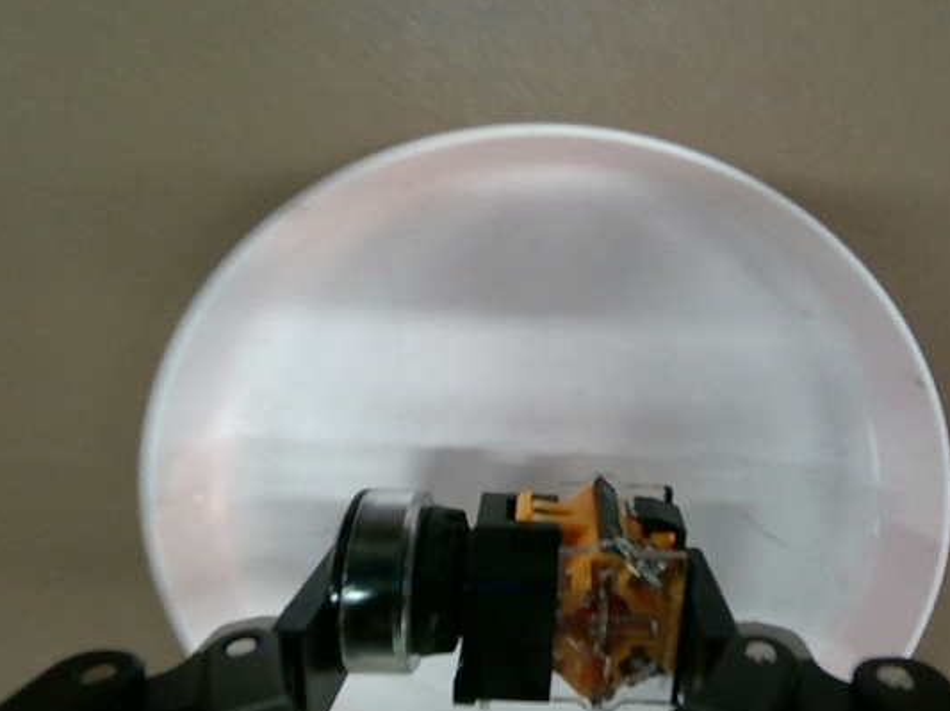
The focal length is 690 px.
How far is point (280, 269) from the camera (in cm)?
15.1
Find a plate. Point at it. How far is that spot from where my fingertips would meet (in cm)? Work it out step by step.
Where the fingertips would meet: pixel (522, 578), depth ≈ 16.4 cm
Plate: pixel (505, 307), depth ≈ 16.2 cm
Forward = object depth - fingertip depth = 16.2 - 16.4 = -0.2 cm
Right of the fingertips ≈ -0.4 cm
Down from the fingertips ≈ -6.4 cm
Straight-line distance = √(forward² + right² + down²) = √((-0.2)² + (-0.4)² + (-6.4)²) = 6.4 cm
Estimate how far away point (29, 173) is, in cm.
15.8
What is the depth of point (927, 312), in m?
0.162
